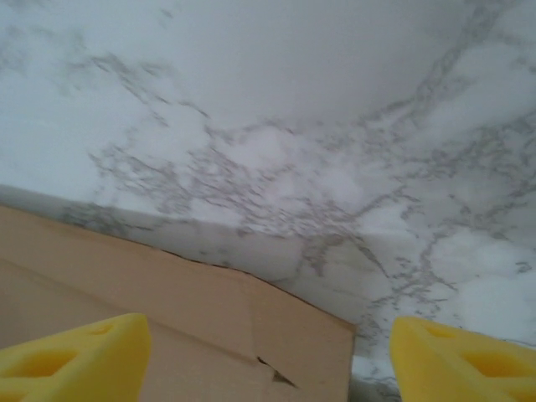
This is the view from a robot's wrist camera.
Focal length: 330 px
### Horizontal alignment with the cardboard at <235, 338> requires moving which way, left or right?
left

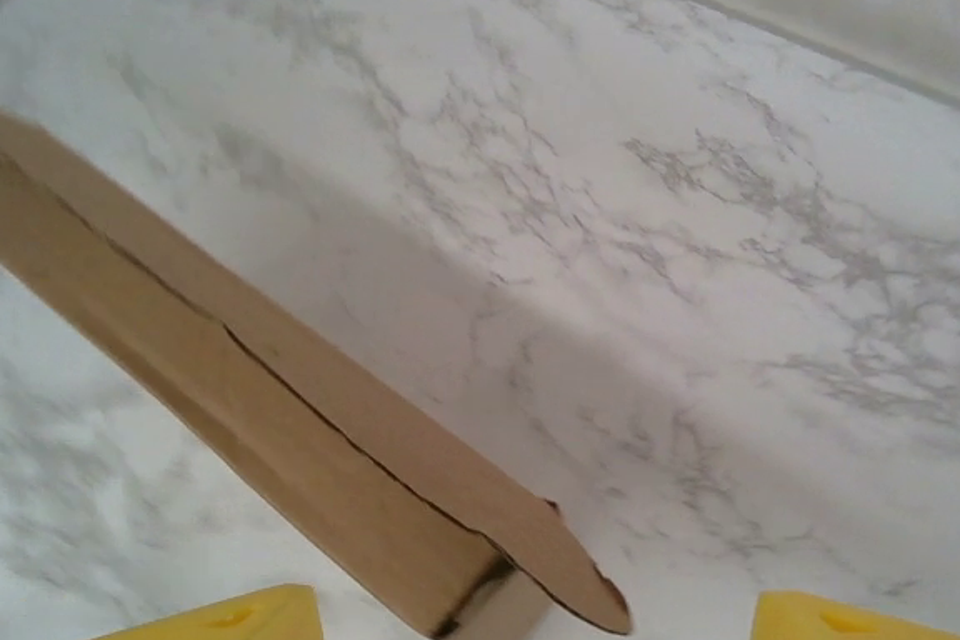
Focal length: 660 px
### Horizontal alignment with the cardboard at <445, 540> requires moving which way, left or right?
left

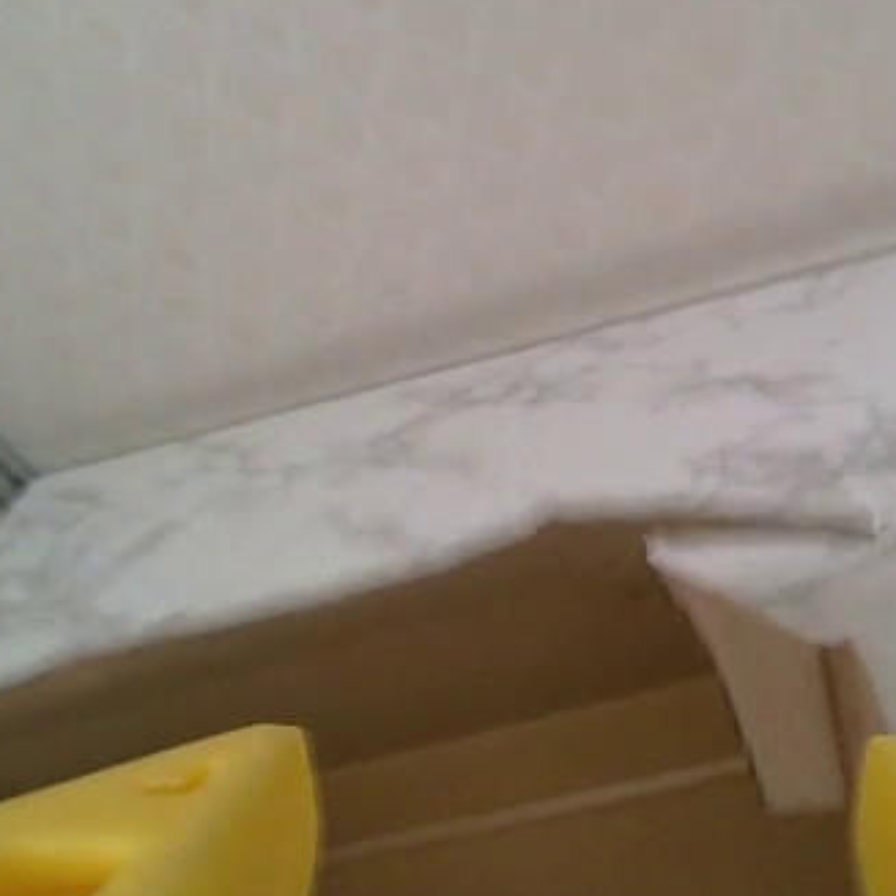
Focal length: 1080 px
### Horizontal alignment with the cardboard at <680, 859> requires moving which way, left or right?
right

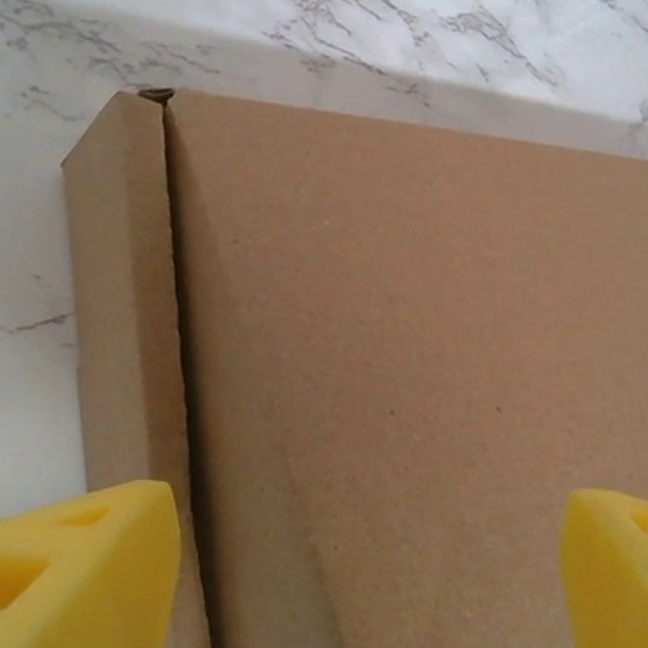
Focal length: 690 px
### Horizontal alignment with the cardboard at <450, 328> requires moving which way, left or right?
right

